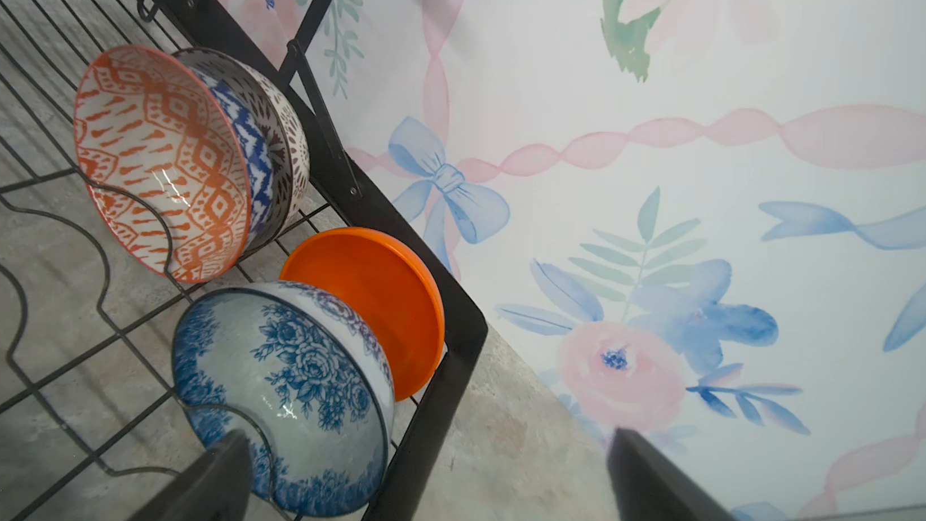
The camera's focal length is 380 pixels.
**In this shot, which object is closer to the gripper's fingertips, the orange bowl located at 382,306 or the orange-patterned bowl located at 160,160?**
the orange bowl

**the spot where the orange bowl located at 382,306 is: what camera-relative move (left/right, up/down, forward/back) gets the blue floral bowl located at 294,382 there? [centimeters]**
4.5 cm right / 3.5 cm up / 3.4 cm forward

